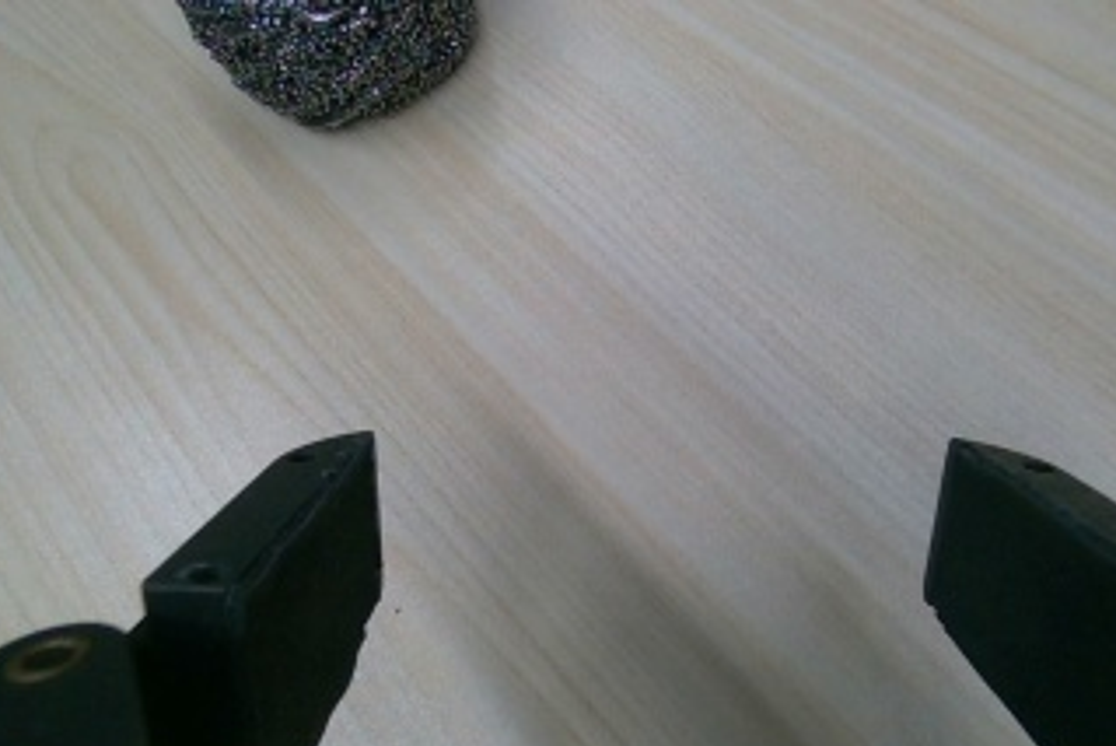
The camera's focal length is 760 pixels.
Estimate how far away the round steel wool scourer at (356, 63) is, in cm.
14.9
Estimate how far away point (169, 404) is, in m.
0.15
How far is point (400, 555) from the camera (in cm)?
13.8
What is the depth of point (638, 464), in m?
0.14
